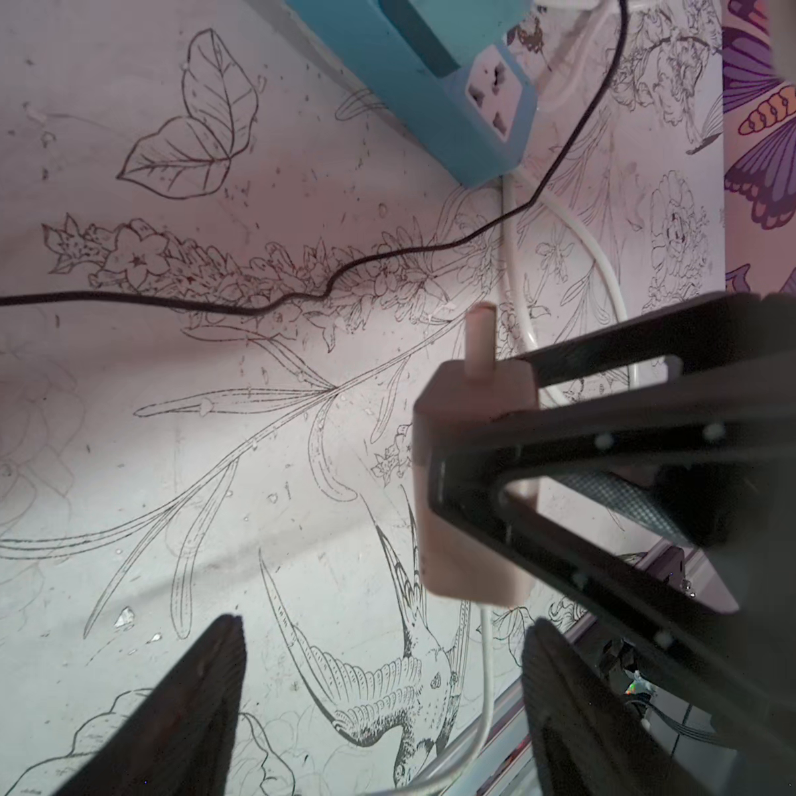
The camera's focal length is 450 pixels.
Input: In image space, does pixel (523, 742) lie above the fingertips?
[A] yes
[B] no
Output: B
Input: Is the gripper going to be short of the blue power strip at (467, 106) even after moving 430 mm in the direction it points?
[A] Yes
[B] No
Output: B
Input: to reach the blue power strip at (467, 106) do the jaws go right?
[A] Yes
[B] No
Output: A
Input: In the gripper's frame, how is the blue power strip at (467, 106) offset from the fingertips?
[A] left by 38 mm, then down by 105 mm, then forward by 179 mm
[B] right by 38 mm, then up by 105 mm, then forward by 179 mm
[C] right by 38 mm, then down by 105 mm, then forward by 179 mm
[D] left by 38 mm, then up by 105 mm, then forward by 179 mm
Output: B
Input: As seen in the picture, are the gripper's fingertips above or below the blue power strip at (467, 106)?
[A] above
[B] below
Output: B
